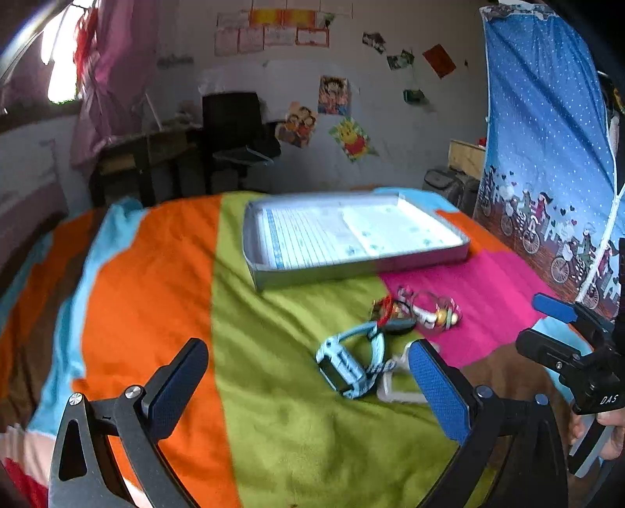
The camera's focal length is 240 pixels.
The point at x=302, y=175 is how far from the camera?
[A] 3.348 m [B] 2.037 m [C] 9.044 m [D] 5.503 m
[B] 2.037 m
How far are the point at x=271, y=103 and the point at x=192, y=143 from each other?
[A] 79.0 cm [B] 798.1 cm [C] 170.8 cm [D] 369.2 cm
[A] 79.0 cm
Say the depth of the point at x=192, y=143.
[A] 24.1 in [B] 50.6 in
[B] 50.6 in
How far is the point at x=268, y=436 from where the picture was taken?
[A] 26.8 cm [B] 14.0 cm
[B] 14.0 cm
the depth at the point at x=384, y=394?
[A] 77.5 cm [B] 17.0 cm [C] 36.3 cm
[B] 17.0 cm
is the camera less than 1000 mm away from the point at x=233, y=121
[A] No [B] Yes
[A] No
